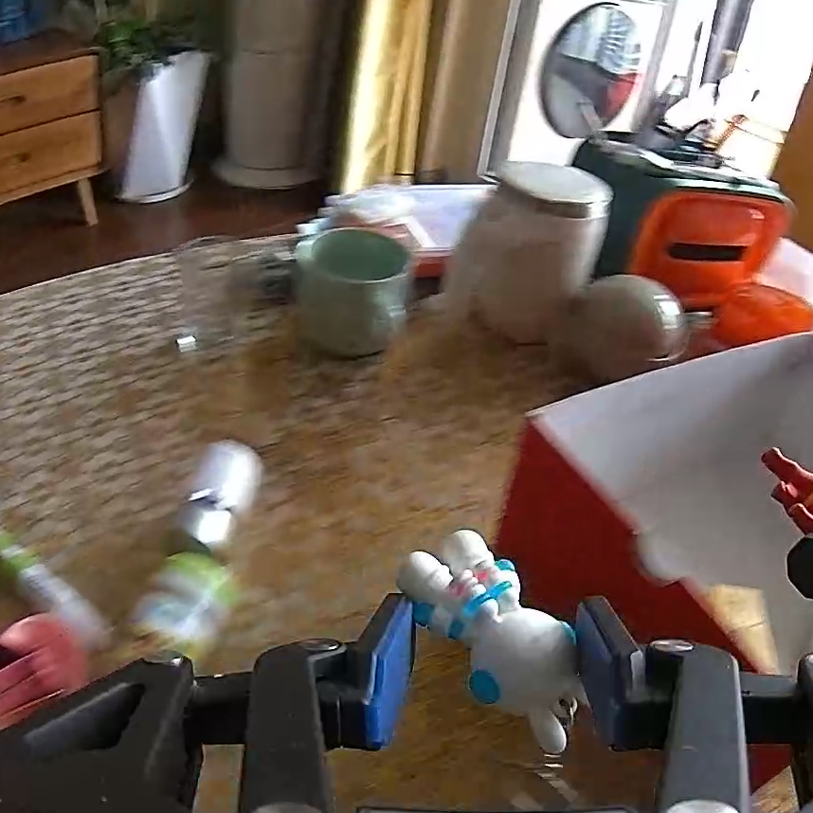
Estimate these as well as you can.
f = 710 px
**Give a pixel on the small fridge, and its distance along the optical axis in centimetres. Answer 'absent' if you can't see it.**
absent

**the depth at the lidded jar? Answer 'absent' if you can't see it.**
52.2 cm

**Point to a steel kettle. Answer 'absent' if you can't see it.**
absent

